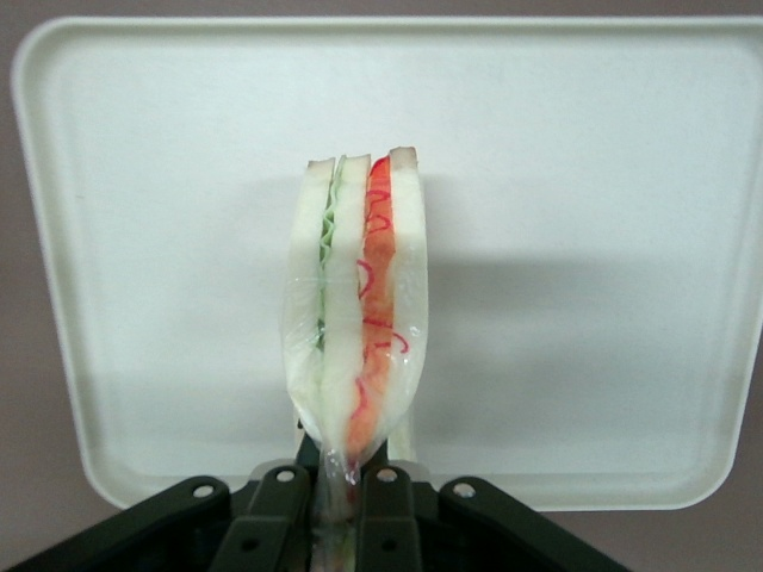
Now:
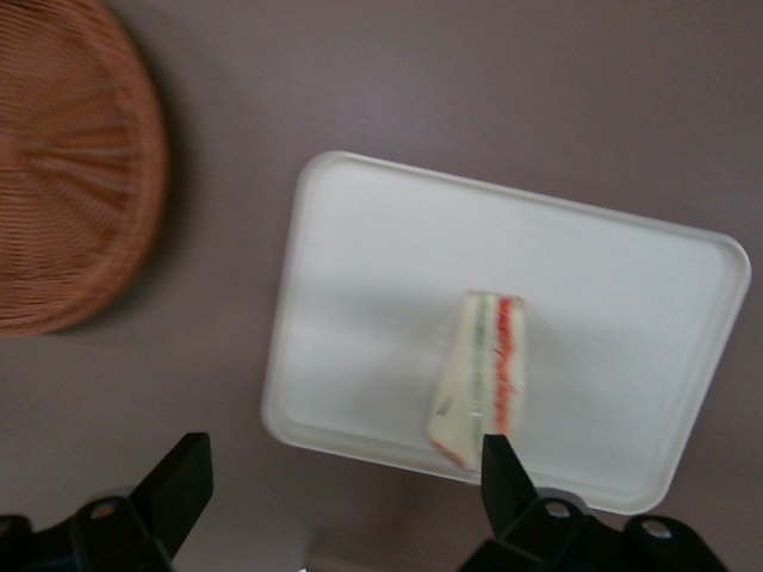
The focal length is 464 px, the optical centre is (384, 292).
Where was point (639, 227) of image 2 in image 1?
[604, 39]
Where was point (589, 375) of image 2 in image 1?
[575, 310]
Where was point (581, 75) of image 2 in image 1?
out of view
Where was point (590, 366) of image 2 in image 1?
[573, 294]
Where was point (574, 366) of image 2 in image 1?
[547, 300]
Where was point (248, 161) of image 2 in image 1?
out of view
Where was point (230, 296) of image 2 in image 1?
out of view
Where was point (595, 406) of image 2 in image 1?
[595, 356]
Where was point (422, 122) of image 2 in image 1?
out of view
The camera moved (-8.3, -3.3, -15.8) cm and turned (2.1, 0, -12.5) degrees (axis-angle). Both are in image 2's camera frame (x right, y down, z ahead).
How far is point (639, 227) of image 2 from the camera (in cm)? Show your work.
Same point in image 1: (604, 39)
Lens distortion: small
Without the rotation = (604, 39) rotated by (-2.1, 0, 12.5) degrees = (647, 113)
Parallax in y = 113 - 227 = -114 px
Pixels from centre = 113 - 292 = -179 px
Depth = (focal length * move down - pixels from centre * move ahead) / parallax = (464 * (-3.3) - (-179) * (-15.8)) / (-114) = (-1531.2 - 2828.2) / (-114) = -4359.4 / (-114) = 38.2 cm
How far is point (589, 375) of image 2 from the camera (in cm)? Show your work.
Same point in image 1: (575, 310)
Lens distortion: small
Without the rotation = (575, 310) rotated by (-2.1, 0, 12.5) degrees = (565, 368)
Parallax in x = 565 - 589 = -24 px
Pixels from centre = 565 - 384 = 181 px
Depth = (focal length * move right - pixels from centre * move ahead) / parallax = (464 * (-8.3) - 181 * (-15.8)) / (-24) = (-3851.2 - (-2859.8)) / (-24) = -991.4 / (-24) = 41.3 cm
